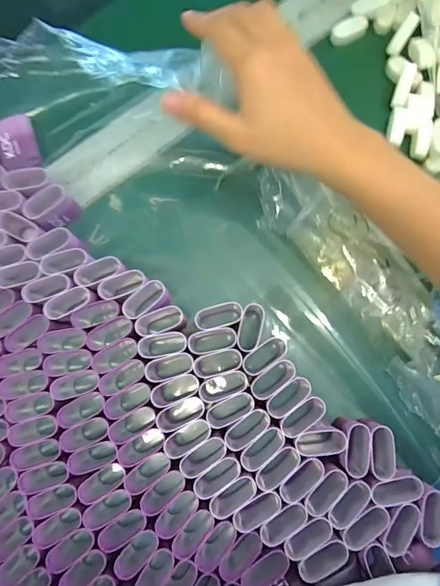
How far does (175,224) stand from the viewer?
342 mm

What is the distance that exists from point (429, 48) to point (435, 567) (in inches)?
15.60

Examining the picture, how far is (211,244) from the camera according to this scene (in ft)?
1.109

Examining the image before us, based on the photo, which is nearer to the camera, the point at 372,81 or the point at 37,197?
the point at 37,197

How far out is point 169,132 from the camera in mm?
356

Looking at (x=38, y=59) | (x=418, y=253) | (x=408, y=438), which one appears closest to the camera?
(x=418, y=253)

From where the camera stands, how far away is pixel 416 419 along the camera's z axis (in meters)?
0.307

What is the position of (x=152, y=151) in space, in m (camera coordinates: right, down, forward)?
(-0.059, -0.125, 0.356)

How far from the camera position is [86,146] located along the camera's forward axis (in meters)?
0.361

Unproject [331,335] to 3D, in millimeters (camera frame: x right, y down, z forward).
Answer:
(88, 34, 320)

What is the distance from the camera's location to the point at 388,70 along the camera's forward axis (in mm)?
359

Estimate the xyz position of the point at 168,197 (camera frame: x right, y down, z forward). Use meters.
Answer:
(-0.044, -0.081, 0.344)

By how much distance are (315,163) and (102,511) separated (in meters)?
0.291

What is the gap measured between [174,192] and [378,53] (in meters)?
0.226

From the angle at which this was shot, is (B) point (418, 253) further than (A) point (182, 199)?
No

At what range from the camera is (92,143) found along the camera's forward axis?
36.1 centimetres

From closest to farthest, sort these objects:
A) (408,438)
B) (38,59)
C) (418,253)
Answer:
(418,253), (408,438), (38,59)

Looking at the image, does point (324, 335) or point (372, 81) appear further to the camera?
point (372, 81)

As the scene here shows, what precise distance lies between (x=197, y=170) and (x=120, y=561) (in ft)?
0.992

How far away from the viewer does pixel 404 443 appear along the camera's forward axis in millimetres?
304

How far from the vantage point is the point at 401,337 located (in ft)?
0.986

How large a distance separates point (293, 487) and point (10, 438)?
207 mm

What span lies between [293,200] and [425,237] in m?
0.103
